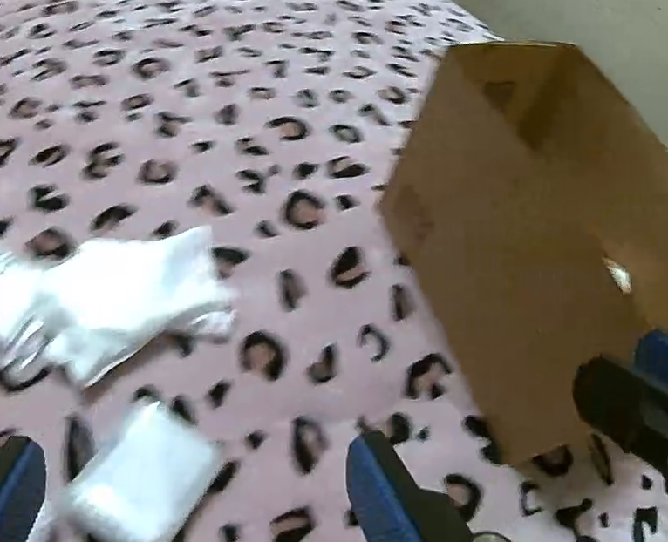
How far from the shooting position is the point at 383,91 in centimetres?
55.8

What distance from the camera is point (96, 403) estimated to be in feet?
0.97

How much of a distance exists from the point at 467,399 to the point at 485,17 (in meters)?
1.40

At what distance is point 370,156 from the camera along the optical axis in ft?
1.57

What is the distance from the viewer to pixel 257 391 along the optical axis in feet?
1.08

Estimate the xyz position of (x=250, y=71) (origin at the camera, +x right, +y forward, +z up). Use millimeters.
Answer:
(-80, 540, 212)

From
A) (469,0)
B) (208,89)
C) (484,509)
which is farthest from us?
(469,0)

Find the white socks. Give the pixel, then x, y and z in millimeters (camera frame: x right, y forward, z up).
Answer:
(81,298), at (-145, 286, -15)

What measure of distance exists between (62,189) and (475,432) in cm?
36.9

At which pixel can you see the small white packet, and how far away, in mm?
(144, 485), 255 mm

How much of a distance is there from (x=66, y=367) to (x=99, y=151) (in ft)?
0.69

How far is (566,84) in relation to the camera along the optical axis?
37.8cm

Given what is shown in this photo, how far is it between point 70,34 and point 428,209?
0.47m

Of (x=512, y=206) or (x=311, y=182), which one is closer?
(x=512, y=206)

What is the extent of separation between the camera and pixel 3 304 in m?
0.30

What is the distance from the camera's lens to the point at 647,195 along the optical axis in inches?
13.73

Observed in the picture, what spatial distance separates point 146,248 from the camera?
32.9 centimetres

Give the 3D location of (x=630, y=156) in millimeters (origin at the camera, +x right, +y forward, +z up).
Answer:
(227, 351, 85)

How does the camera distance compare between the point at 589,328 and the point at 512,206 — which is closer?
the point at 589,328

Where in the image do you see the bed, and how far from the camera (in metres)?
[125,84], 0.488 metres
